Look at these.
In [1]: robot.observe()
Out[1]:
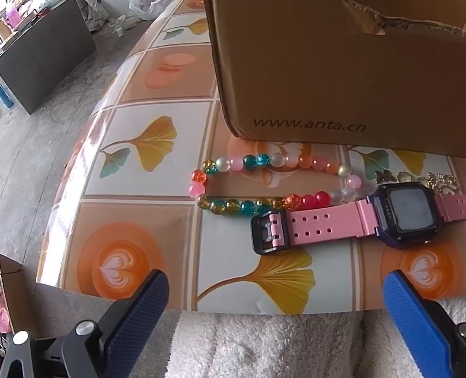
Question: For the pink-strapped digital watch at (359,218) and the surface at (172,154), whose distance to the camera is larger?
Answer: The surface at (172,154).

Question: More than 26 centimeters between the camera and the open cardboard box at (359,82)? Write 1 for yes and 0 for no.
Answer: 0

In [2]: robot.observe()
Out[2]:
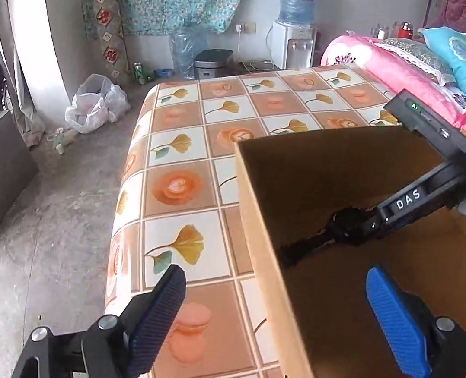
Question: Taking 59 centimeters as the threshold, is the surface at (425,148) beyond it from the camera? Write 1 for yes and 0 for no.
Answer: 0

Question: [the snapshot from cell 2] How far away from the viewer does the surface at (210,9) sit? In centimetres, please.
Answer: About 174.3 centimeters.

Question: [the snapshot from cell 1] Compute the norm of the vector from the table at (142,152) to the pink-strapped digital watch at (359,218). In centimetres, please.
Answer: About 17.2 centimeters.

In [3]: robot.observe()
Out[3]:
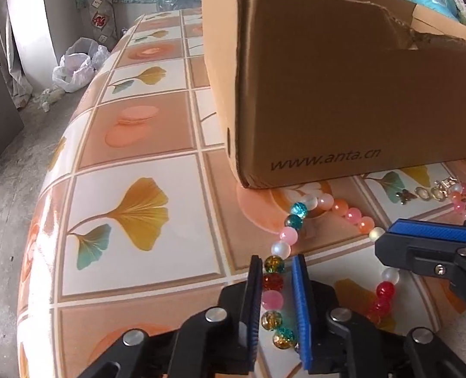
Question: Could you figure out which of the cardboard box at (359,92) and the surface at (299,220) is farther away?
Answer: The surface at (299,220).

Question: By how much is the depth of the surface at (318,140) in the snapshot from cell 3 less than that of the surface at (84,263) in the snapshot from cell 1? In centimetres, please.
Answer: 2.6 centimeters.

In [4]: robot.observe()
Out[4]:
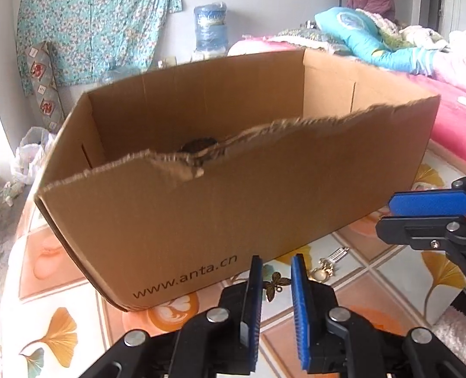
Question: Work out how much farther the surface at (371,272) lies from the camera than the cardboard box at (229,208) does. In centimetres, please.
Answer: About 2.5 centimeters.

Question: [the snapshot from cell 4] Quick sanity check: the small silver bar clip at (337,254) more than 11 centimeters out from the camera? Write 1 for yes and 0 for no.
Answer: 1

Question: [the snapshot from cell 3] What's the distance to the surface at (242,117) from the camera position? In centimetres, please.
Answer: About 12.9 centimeters.

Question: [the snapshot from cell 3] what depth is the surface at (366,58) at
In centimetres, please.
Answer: About 10.6 centimeters.

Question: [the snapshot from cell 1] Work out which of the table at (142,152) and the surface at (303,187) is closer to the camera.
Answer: The surface at (303,187).

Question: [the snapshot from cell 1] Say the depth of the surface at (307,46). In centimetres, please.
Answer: About 12.3 centimeters.

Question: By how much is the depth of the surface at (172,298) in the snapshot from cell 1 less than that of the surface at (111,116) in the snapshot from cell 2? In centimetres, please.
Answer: 134.9 centimeters.

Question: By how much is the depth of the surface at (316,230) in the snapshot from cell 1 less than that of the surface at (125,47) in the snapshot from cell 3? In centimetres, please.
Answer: 23.2 centimeters.

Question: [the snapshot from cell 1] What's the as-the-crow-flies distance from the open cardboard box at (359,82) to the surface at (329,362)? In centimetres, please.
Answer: About 17.8 centimeters.

